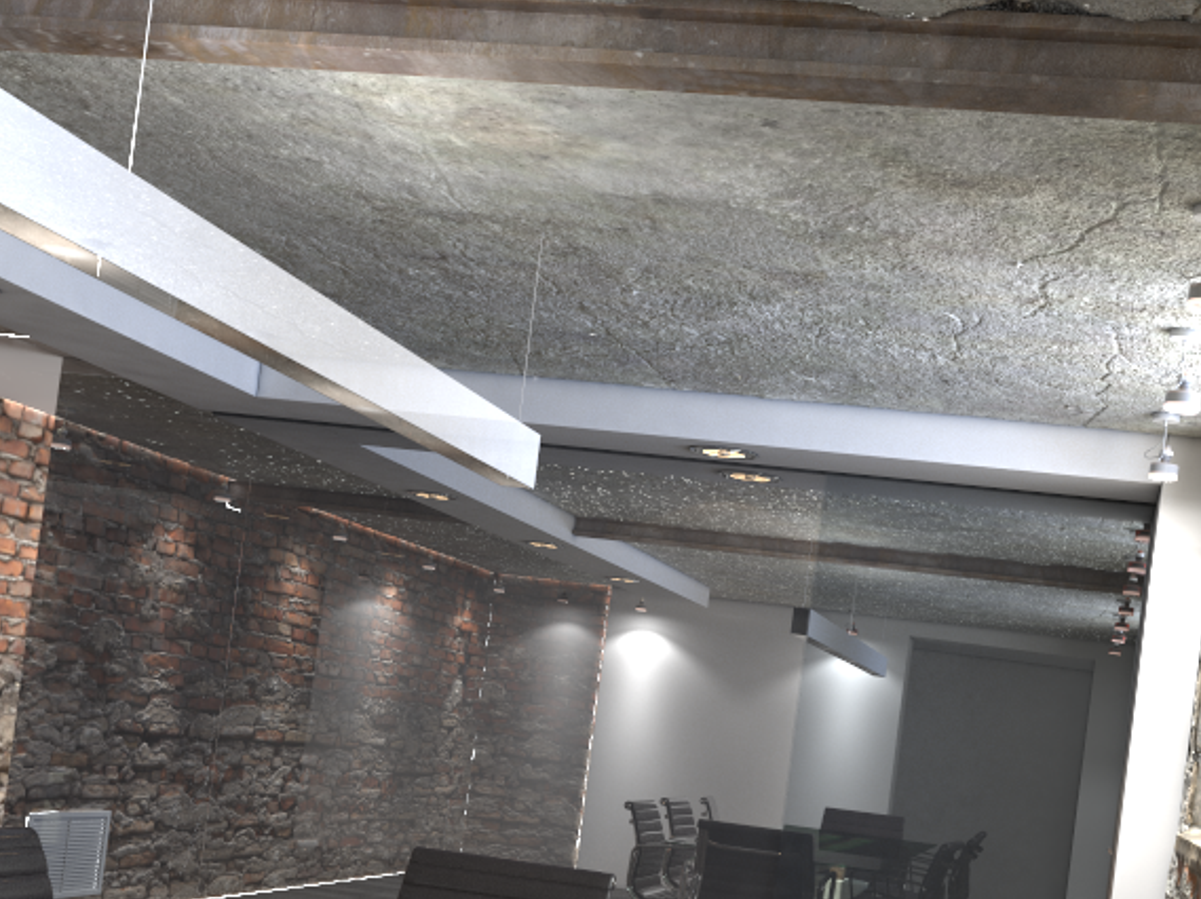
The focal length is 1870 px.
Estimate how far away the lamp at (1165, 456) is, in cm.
491.5
